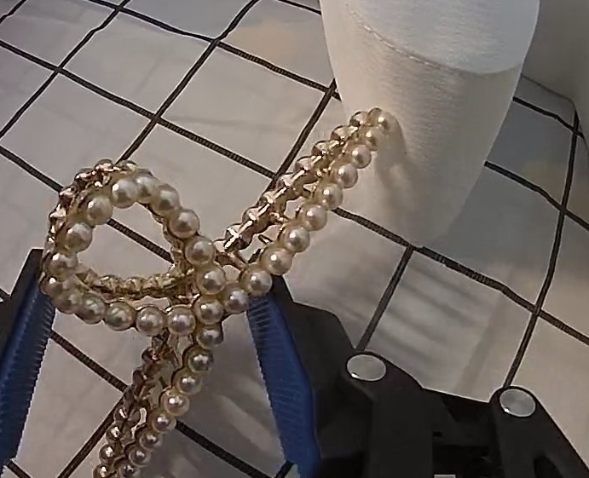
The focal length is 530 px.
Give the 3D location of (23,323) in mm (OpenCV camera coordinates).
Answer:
(-48, 17, 86)

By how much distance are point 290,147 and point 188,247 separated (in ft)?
0.187

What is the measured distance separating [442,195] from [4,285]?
0.410ft

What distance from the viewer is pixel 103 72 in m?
0.164

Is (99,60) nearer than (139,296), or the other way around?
(139,296)

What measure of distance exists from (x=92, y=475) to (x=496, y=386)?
105 mm

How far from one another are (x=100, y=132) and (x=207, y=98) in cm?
3.6

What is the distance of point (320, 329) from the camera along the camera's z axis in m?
0.098

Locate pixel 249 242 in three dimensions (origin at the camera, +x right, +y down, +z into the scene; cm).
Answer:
(-1.1, 0.1, 12.6)

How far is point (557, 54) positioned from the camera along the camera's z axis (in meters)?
0.151

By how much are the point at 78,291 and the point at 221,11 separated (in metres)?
0.124

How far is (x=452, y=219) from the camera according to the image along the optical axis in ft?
0.484

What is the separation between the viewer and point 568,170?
0.159 meters

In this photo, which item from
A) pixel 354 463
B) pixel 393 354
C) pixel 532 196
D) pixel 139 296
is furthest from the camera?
pixel 532 196

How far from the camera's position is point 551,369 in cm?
13.3

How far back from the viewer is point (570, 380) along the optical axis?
132 mm

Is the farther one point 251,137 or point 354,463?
point 251,137

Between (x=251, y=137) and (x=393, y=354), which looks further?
(x=251, y=137)

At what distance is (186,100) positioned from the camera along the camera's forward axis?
6.34 inches

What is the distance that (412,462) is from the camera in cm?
6.9

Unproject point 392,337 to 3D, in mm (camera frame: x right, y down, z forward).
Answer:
(26, 26, 135)

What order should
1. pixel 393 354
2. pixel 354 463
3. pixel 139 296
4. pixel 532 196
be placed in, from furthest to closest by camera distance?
1. pixel 532 196
2. pixel 393 354
3. pixel 139 296
4. pixel 354 463
